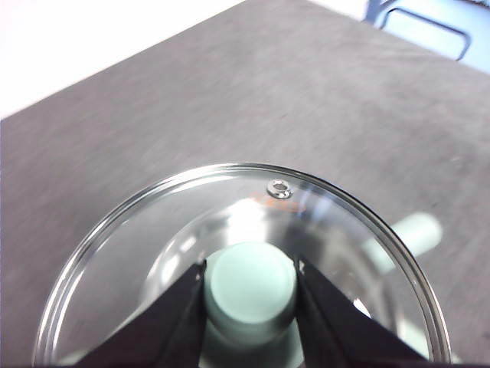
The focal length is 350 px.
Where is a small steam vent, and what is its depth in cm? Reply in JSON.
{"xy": [279, 188], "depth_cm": 17.6}
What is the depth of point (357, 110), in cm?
55.9
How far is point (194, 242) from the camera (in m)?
0.16
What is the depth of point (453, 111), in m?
0.57
